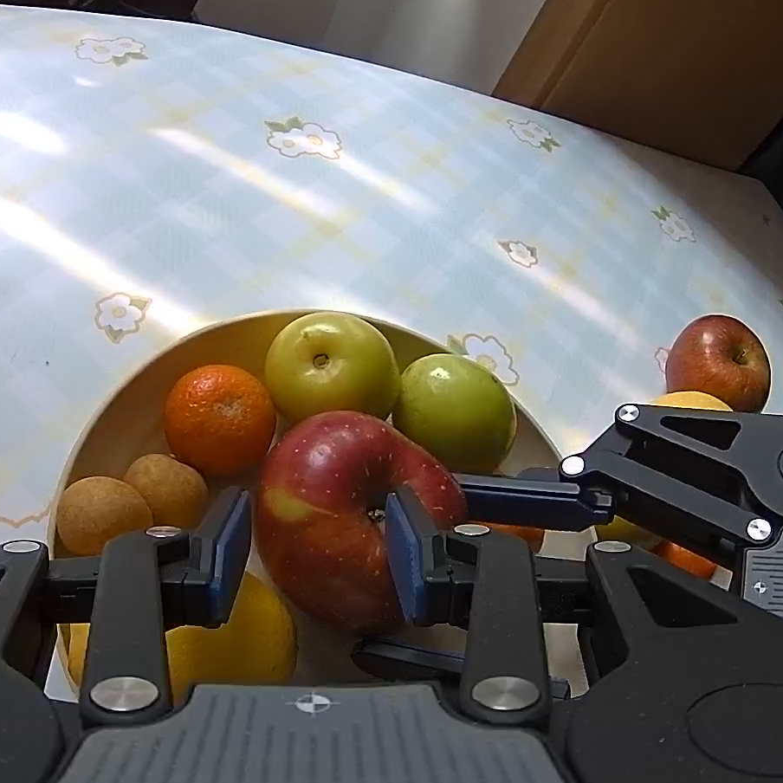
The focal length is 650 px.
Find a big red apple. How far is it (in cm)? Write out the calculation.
Pixel: (328, 476)
Endpoints: (293, 603), (399, 433)
Apparent span = sqrt((399 - 293)^2 + (603 - 433)^2) = 200 px
Physical span: about 5.2 cm
Depth = focal length * physical span / apparent span = 650 * 5.2 / 200 = 16.9 cm
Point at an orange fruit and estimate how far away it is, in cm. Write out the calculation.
Pixel: (218, 410)
Endpoints: (164, 420), (275, 420)
Apparent span = 275 - 164 = 111 px
Physical span: about 3.6 cm
Depth = focal length * physical span / apparent span = 650 * 3.6 / 111 = 21.1 cm
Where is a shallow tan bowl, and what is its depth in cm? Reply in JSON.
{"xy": [126, 430], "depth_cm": 20.1}
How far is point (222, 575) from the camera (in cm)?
10.3
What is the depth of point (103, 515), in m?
0.17
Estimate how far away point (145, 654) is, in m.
0.07
